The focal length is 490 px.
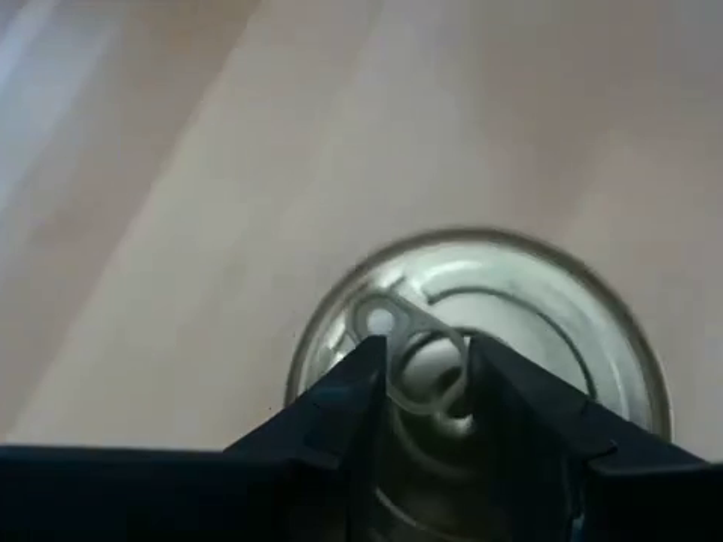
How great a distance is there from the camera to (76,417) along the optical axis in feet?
0.512

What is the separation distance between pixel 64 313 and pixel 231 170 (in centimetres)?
7.4

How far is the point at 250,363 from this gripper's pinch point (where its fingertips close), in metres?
0.067

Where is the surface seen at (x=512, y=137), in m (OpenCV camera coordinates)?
(0.052, -0.046, 0.167)

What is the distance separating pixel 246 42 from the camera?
18.7 centimetres

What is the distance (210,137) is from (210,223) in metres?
0.033

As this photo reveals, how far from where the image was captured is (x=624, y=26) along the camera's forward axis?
6.85 inches

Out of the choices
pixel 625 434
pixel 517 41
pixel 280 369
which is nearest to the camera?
pixel 625 434

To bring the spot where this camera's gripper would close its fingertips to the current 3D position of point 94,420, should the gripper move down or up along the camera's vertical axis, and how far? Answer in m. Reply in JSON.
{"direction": "down", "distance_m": 0.027}

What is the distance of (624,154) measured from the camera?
16.2 cm

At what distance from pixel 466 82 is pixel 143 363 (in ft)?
0.481

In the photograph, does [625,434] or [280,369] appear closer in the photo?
[625,434]

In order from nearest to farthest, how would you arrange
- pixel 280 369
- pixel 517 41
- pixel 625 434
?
pixel 625 434 < pixel 280 369 < pixel 517 41

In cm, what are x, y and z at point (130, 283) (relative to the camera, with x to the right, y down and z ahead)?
(-7.8, 0.4, 16.6)

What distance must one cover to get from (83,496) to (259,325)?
124 millimetres

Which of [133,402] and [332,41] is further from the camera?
[332,41]

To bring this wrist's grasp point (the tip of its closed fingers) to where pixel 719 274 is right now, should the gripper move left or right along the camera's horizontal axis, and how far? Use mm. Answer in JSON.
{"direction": "right", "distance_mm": 100}

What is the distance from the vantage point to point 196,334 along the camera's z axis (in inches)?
6.28

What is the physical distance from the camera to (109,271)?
16.8 cm

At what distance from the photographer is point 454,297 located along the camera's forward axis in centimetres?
14.2

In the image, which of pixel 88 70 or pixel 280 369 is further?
pixel 88 70

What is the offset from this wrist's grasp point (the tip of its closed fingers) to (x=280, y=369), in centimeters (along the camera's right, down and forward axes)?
(-3.8, 1.1, 4.5)

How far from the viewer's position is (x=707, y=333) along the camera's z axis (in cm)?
14.5

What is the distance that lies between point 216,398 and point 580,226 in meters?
0.129

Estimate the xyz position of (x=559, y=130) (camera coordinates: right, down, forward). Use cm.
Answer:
(6.8, -4.8, 16.6)

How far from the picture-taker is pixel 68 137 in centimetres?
18.3

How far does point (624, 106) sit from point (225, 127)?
141 mm
